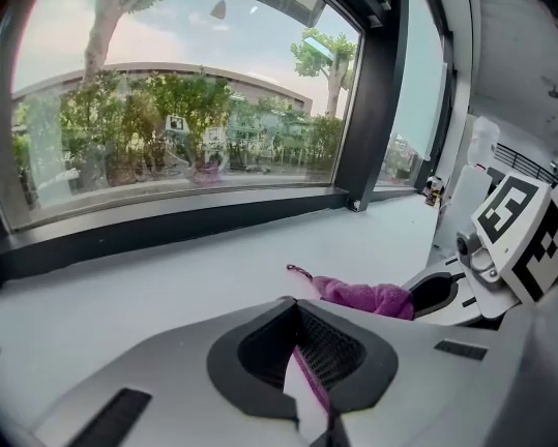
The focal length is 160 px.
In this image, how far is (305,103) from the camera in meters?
0.34

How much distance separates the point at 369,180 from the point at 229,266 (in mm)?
439

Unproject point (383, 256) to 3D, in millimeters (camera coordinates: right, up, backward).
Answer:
(218, -69, -283)

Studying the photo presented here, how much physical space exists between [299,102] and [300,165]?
165 mm

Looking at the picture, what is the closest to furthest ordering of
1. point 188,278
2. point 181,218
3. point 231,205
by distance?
point 188,278
point 181,218
point 231,205

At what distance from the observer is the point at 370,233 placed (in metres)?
0.36

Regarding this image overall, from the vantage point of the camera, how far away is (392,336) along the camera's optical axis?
0.05m

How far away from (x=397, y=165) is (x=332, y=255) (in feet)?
3.24

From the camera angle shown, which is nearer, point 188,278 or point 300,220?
point 188,278

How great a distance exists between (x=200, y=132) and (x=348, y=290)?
34.6 centimetres

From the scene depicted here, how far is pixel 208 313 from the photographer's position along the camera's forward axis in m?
0.15

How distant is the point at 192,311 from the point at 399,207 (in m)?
0.86

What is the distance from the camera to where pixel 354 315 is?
0.231 ft

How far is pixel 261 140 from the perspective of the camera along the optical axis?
33.4 cm

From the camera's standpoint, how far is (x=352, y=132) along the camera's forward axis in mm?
416

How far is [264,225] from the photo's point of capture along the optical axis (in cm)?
32.4

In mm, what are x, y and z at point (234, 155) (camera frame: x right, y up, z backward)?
(-97, 145, -318)

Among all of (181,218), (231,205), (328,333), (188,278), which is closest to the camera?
(328,333)

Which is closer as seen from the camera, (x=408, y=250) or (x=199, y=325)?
(x=199, y=325)

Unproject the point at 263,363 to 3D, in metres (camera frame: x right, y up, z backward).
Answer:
(-0.009, -0.072, -0.065)

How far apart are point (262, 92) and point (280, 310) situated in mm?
388

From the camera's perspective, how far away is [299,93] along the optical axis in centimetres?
32.2

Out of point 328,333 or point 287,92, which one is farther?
point 287,92
